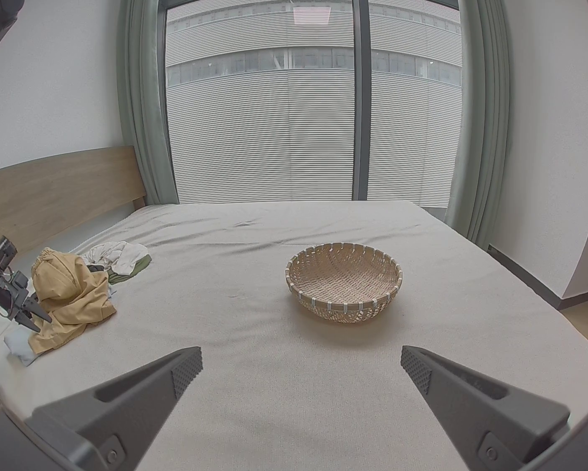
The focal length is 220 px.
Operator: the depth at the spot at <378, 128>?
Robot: Approx. 1257mm.
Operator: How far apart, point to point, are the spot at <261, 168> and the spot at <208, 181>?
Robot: Approx. 409mm.
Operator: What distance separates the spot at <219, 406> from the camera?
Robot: Approx. 272mm.
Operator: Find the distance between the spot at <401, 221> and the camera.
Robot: Approx. 1016mm.
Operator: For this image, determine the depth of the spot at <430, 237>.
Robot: Approx. 819mm.
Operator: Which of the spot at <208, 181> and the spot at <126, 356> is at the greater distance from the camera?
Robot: The spot at <208, 181>.
